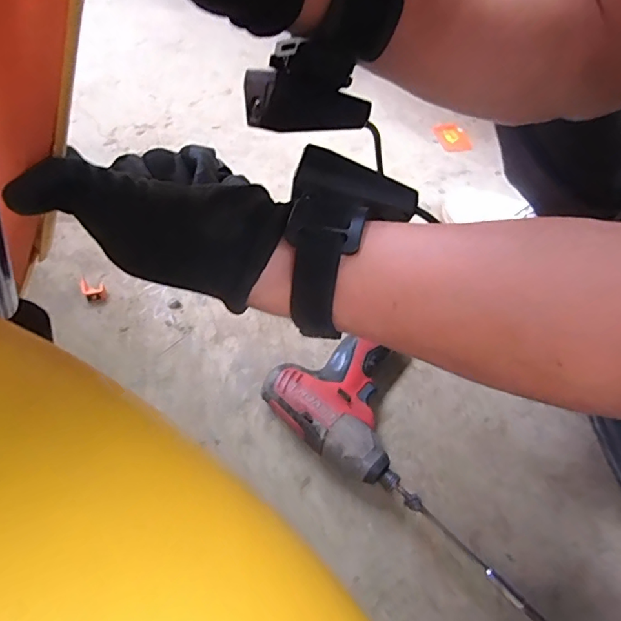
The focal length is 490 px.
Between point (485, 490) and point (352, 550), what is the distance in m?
0.146

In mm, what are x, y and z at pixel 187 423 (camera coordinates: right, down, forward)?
(-129, 118, 514)

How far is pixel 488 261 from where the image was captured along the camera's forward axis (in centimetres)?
19.9

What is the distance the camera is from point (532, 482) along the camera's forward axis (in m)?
0.499

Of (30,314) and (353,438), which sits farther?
(353,438)

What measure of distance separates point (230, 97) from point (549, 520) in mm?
821

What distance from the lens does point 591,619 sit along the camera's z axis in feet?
1.425

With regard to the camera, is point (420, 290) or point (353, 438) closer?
point (420, 290)

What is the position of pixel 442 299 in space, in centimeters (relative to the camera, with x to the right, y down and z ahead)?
(5.4, -0.4, 20.2)

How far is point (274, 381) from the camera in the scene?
504 millimetres

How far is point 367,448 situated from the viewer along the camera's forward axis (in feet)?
1.500

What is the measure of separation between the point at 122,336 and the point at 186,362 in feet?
0.275

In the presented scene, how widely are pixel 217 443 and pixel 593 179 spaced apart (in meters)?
0.473

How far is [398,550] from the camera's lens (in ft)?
1.467

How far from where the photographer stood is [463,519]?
47.0 centimetres

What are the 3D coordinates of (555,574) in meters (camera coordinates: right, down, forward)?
(0.223, 0.241, 0.447)

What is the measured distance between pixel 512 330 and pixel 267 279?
0.367 ft

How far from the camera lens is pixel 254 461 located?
19.58 inches

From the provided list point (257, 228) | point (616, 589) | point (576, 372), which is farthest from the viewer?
point (616, 589)

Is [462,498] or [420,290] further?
[462,498]

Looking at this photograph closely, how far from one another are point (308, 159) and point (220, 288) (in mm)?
89

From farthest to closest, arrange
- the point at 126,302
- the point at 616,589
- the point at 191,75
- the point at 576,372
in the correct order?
the point at 191,75, the point at 126,302, the point at 616,589, the point at 576,372

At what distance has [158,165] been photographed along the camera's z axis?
0.915 ft
